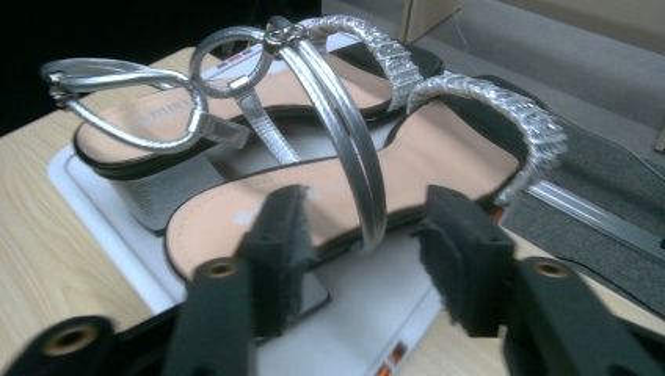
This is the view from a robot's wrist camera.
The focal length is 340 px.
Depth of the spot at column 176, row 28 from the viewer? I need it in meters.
around 1.214 meters
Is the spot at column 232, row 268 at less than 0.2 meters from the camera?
yep
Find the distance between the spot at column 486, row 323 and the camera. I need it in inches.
around 2.9 inches
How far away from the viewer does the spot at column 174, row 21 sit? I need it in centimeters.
around 119.2 centimeters
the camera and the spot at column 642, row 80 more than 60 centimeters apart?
yep
